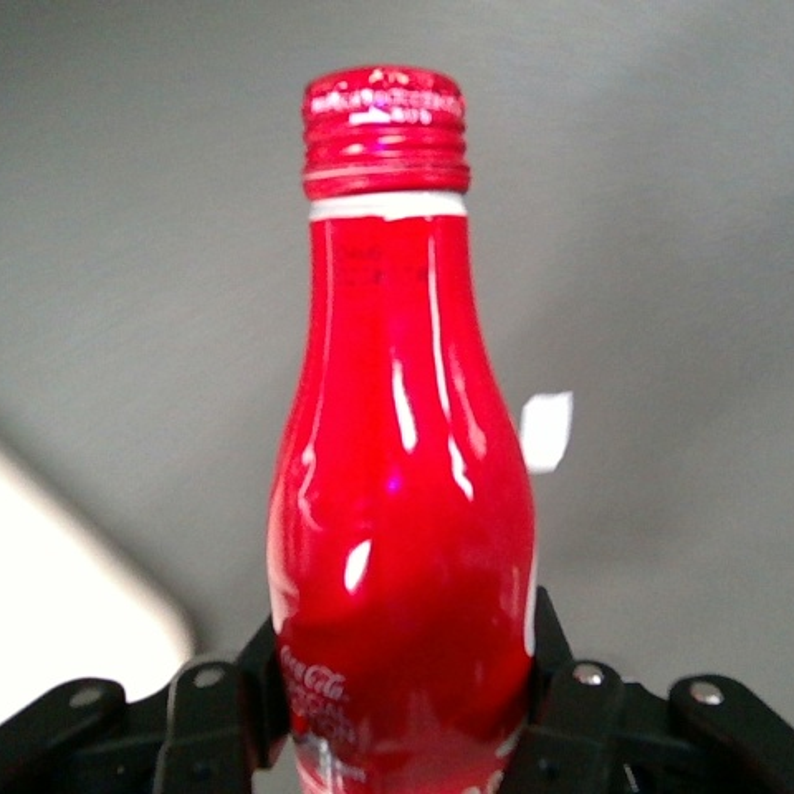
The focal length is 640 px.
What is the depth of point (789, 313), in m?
0.265
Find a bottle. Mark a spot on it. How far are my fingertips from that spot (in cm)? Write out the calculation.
Where the fingertips would meet: at (409, 617), depth: about 15.5 cm
Bottle: at (402, 558), depth: about 10.6 cm
Forward = object depth - fingertip depth = 10.6 - 15.5 = -4.9 cm
Right of the fingertips: about 0.2 cm
Down from the fingertips: about -2.7 cm
Distance = sqrt(forward^2 + right^2 + down^2) = sqrt((-4.9)^2 + 0.2^2 + (-2.7)^2) = 5.6 cm
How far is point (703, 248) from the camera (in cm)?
25.7
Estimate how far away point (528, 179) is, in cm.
24.7
